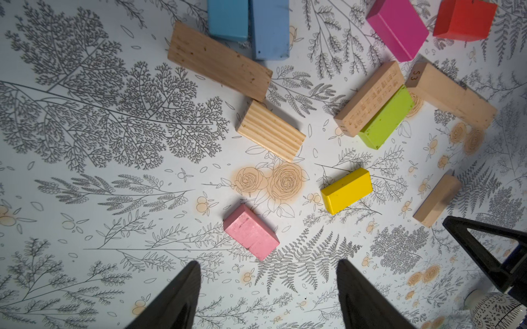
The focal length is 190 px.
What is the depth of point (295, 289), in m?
0.256
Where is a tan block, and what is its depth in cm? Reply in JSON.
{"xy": [196, 51], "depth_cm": 13.2}
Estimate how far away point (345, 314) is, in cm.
8.5
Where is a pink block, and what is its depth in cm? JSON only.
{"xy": [244, 226], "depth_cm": 18.6}
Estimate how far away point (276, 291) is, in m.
0.247
